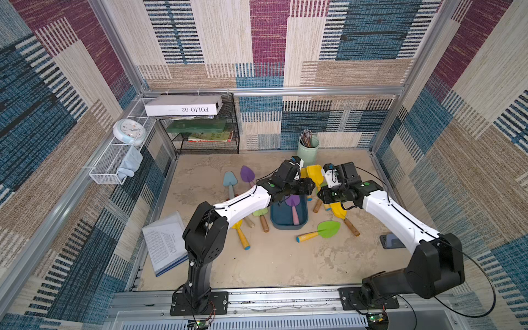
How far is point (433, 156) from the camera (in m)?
0.828
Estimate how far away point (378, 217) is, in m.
0.555
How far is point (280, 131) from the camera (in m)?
1.176
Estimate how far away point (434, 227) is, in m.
0.838
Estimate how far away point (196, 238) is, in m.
0.514
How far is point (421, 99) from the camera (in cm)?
88.8
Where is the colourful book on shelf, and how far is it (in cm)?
(226, 137), 102.3 cm
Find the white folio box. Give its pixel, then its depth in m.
(172, 105), 0.813 m
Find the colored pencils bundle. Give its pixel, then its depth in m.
(306, 137), 1.052 m
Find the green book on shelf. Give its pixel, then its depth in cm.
(175, 125), 103.0 cm
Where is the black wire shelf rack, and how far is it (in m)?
(218, 133), 1.044 m
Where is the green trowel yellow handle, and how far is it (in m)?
(326, 229), 0.930 m
